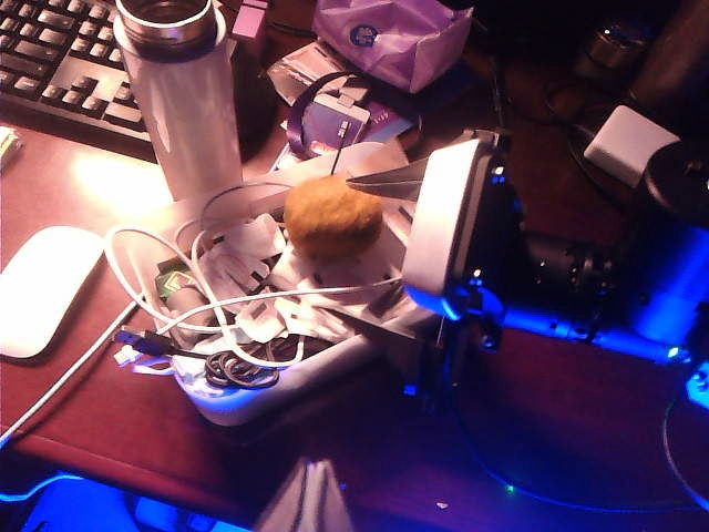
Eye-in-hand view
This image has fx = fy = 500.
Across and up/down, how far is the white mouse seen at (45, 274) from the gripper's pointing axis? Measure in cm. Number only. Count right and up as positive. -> (-24.4, -11.9)
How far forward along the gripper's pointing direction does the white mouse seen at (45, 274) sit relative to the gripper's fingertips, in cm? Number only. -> 27.9
